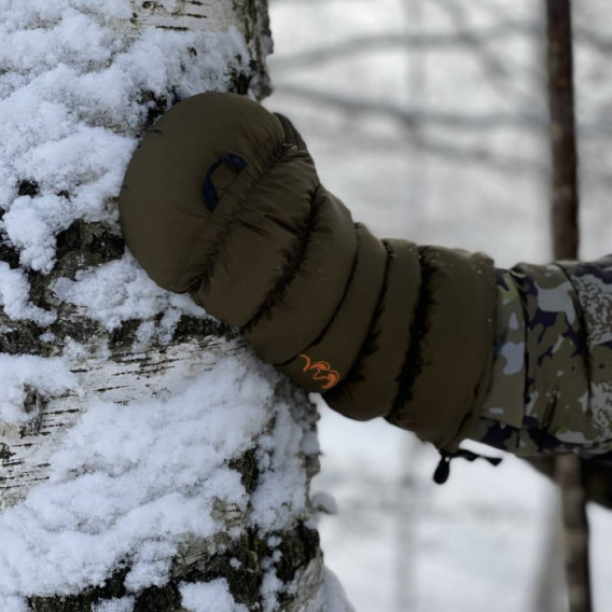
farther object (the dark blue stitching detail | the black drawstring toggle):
black drawstring toggle
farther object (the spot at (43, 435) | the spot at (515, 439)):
spot at (515, 439)
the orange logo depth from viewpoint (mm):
701
